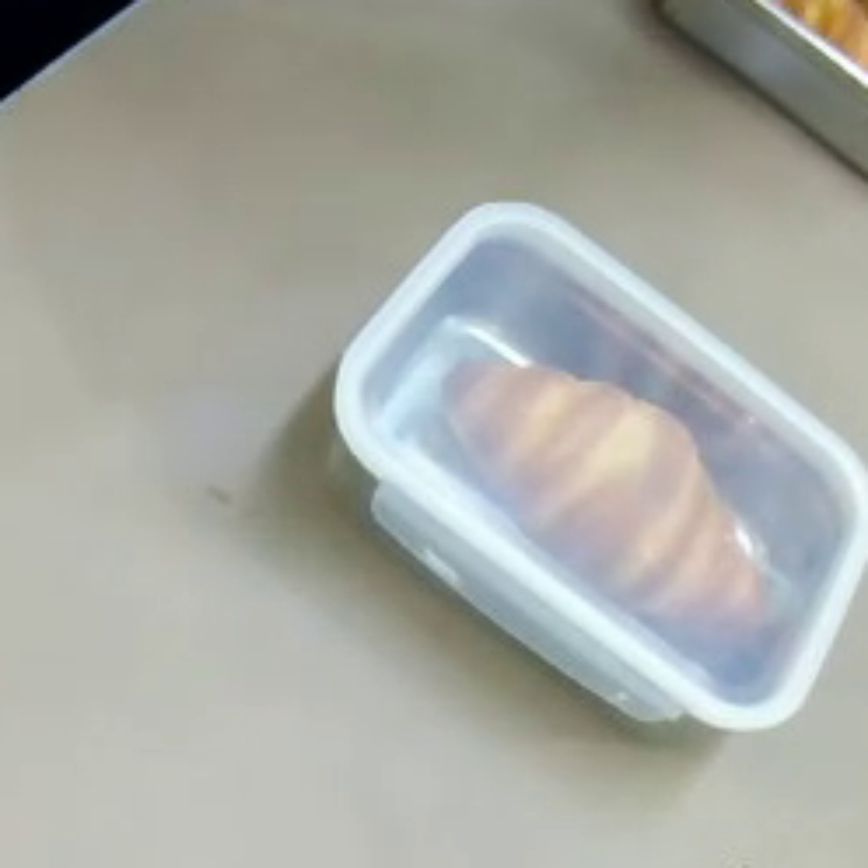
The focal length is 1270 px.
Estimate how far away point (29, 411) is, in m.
0.428
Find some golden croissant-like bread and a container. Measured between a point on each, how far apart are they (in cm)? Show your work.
Golden croissant-like bread: pixel (603, 477), depth ≈ 43.8 cm
Container: pixel (701, 617), depth ≈ 44.5 cm
Difference across the image ≈ 6.2 cm
Depth difference = 44.5 − 43.8 = 0.7 cm
Straight-line distance = √(difference across the image² + depth difference²) = √(6.2² + 0.7²) = 6.2 cm
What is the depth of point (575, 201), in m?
0.537
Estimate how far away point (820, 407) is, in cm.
53.8
